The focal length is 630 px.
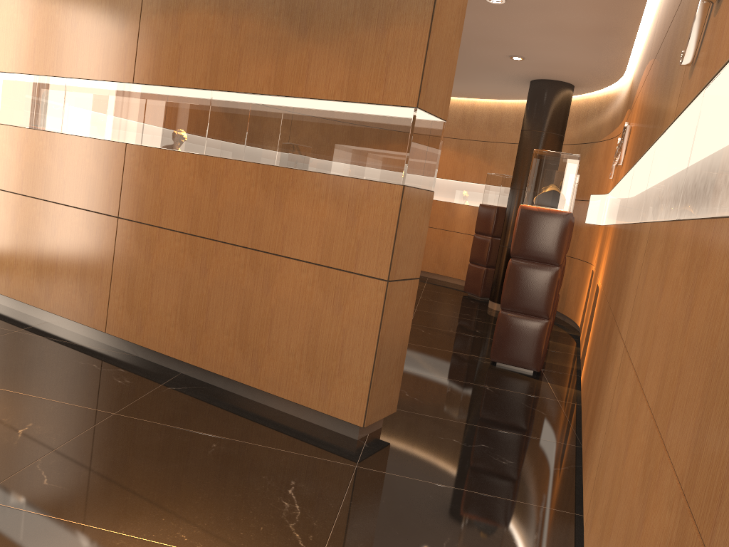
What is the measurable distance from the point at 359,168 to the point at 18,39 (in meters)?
3.25

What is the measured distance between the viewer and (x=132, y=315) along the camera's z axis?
4361mm

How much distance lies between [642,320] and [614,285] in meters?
1.68

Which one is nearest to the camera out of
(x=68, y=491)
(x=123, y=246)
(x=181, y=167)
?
(x=68, y=491)

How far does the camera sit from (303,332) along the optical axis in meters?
3.66

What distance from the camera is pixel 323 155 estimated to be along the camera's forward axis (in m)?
3.56

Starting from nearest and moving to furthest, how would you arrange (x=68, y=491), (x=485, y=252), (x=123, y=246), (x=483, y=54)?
1. (x=68, y=491)
2. (x=123, y=246)
3. (x=483, y=54)
4. (x=485, y=252)

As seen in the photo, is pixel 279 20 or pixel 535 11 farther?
pixel 535 11

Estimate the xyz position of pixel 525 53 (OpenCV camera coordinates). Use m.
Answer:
(1.93, -2.63, 7.56)

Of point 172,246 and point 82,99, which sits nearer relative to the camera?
point 172,246

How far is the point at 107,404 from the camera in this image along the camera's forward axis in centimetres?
351

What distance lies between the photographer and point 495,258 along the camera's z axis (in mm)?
9997

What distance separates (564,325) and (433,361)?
12.9 feet

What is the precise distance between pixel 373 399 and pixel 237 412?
2.69 ft

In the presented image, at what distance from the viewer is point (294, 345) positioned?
370 cm

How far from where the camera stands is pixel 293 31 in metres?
3.63

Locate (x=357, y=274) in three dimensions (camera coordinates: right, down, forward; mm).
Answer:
(-37, 6, 3480)

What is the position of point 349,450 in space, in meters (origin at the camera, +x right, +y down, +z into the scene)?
(-0.08, 0.96, 3.41)

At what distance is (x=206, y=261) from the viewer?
4.01m

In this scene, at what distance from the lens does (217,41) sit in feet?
12.8

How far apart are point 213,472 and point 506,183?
7894 millimetres

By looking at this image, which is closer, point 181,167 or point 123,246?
point 181,167

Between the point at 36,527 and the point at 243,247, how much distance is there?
6.44 feet
